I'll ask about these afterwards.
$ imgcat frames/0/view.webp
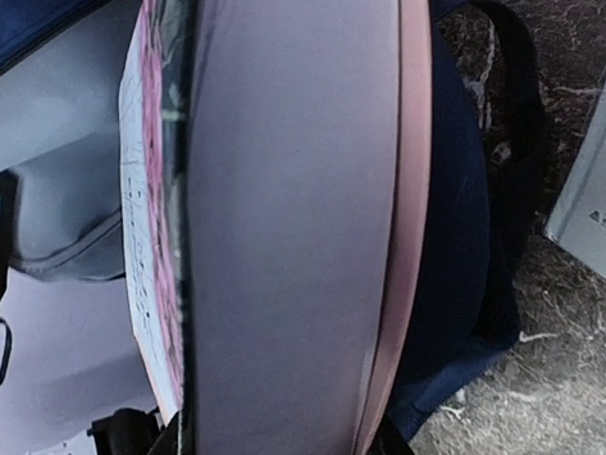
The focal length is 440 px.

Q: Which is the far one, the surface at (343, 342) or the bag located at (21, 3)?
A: the bag located at (21, 3)
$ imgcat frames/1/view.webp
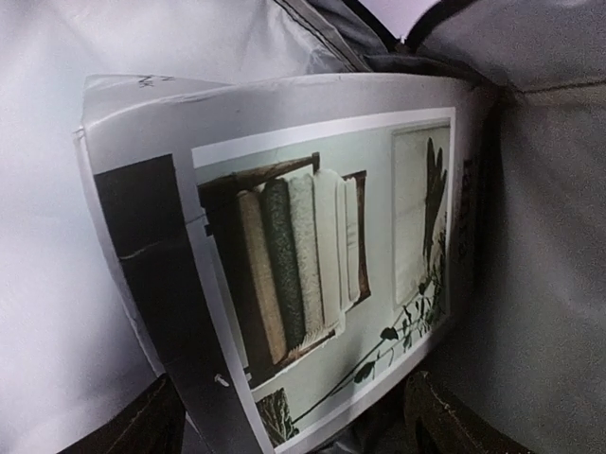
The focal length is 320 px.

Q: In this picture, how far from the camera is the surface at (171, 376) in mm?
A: ~87 mm
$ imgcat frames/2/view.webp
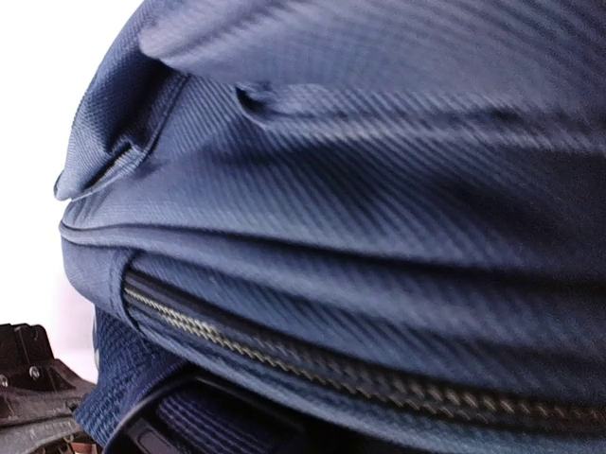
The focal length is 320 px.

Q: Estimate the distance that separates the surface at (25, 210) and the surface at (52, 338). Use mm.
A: ~265 mm
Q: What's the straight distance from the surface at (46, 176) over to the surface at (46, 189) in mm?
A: ~25 mm
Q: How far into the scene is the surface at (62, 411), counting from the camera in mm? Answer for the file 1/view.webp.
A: ~123 mm
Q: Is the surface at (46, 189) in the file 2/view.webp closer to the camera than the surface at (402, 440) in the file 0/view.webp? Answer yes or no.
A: no
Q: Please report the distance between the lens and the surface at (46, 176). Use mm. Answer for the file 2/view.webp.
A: ~476 mm
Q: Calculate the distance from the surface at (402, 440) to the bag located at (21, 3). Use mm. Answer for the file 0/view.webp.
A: ~227 mm
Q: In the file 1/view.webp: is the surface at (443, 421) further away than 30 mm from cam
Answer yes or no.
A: yes
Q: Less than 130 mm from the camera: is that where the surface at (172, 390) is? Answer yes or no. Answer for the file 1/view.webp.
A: yes
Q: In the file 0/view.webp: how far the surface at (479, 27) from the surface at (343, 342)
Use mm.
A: ~227 mm
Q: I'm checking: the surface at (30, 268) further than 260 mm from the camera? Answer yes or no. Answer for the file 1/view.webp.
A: no
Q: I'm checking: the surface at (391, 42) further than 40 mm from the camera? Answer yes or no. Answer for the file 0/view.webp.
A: yes
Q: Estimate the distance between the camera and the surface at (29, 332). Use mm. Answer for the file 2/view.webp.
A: ~140 mm
